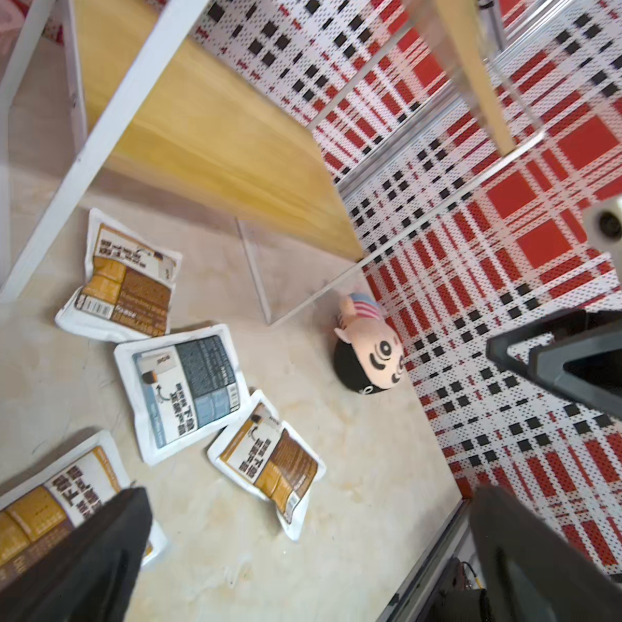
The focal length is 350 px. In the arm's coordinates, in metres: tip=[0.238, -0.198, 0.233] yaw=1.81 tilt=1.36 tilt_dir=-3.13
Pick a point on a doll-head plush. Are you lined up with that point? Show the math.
Doll-head plush: pixel (369, 357)
Spot straight below the gripper: (36, 605)
Offset right in the image ≈ 0.274 m
Offset up in the image ≈ 0.278 m
Image right, in the arm's axes = (cos(yaw), sin(yaw)) = (cos(1.81), sin(1.81)) = (-0.237, 0.972)
Image up, in the arm's axes = (-sin(yaw), cos(yaw)) = (-0.972, -0.237)
Move = offset right · image right + offset up · image up = 0.274 · (-0.237, 0.972) + 0.278 · (-0.972, -0.237) = (-0.335, 0.200) m
Target = tip + move = (0.238, -0.198) + (-0.335, 0.200) = (-0.097, 0.002) m
Distance to move = √((-0.335)² + 0.200²) = 0.390 m
Lined up (within 0.02 m)? 0.390 ≥ 0.02, so no
